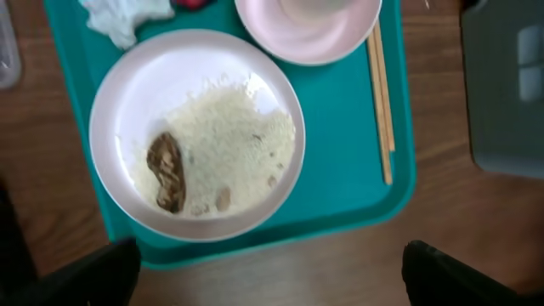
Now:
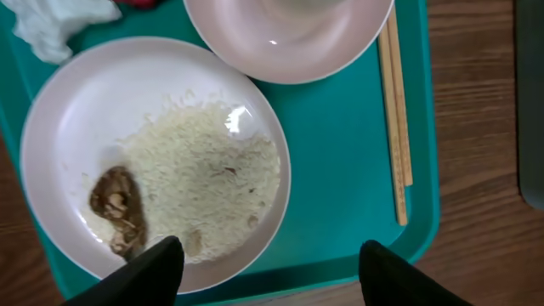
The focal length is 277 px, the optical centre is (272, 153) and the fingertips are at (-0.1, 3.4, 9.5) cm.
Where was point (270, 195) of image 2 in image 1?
[287, 158]
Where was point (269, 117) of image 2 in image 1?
[288, 94]
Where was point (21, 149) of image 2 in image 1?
[90, 119]
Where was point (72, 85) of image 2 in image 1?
[135, 66]
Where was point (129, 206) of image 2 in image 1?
[176, 165]
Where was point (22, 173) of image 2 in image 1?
[91, 138]
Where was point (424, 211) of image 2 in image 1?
[404, 173]
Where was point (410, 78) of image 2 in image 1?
[391, 68]
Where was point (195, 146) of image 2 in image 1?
[229, 117]
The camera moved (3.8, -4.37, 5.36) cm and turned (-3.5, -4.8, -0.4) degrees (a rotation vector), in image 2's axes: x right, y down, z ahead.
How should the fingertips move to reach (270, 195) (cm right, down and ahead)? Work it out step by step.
Match in image 1: (287, 158)
Lens distortion: small
Corrected for the turn = (287, 158) rotated by (3.5, 4.8, 0.4) degrees = (310, 141)
Disparity in y = 141 - 195 = -54 px
Pixels from centre = 141 - 153 = -12 px
Depth = (focal length * move down - pixels from centre * move ahead) / disparity = (277 * (-4.37) - (-12) * 5.36) / (-54) = (-1210.49 - (-64.32)) / (-54) = -1146.17 / (-54) = 21.2 cm
Right of the camera = (x - centre x) * depth / focal length = (270 - 272) * 21.2 / 277 = -0.2 cm
Down from the camera = (y - centre y) * depth / focal length = (195 - 153) * 21.2 / 277 = 3.2 cm
Offset = (right, down, depth) - fingertips = (-0.2, 3.2, 21.2) - (-0.1, 3.4, 9.5) = (-0.1, -0.2, 11.7) cm
Would closing now pinch that exact spot? no
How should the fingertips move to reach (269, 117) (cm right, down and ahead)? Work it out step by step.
Match in image 1: (288, 94)
Lens distortion: small
Corrected for the turn = (288, 94) rotated by (3.5, 4.8, 0.4) degrees = (312, 76)
Disparity in x = 312 - 269 = 43 px
Pixels from centre = 312 - 272 = 40 px
Depth = (focal length * move right - pixels from centre * move ahead) / disparity = (277 * 3.8 - 40 * 5.36) / 43 = (1052.6 - 214.4) / 43 = 838.2 / 43 = 19.5 cm
Right of the camera = (x - centre x) * depth / focal length = (269 - 272) * 19.5 / 277 = -0.2 cm
Down from the camera = (y - centre y) * depth / focal length = (117 - 153) * 19.5 / 277 = -2.5 cm
Offset = (right, down, depth) - fingertips = (-0.2, -2.5, 19.5) - (-0.1, 3.4, 9.5) = (-0.1, -5.9, 10.0) cm
Would closing now pinch that exact spot? no
